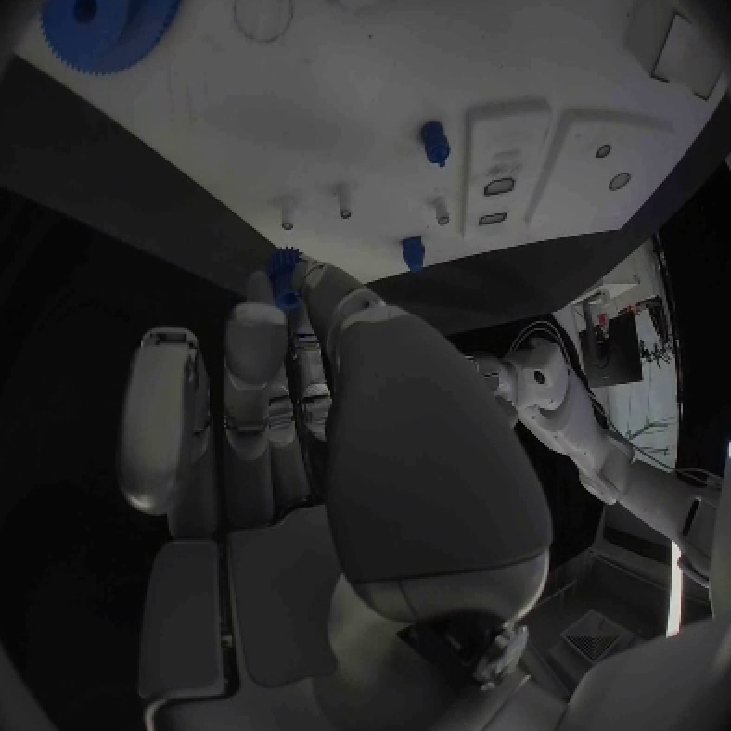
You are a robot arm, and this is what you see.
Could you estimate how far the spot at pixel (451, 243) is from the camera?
Approx. 9.5 in.
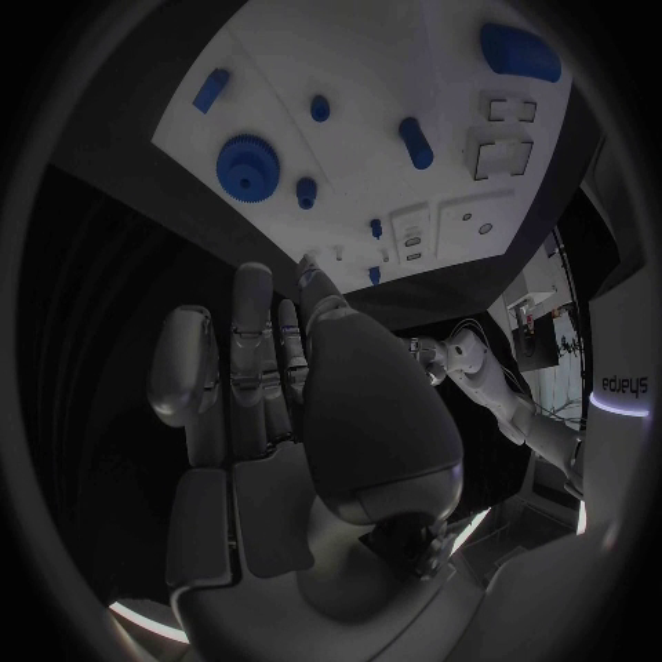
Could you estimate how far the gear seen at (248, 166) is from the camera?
Approx. 5.1 in.
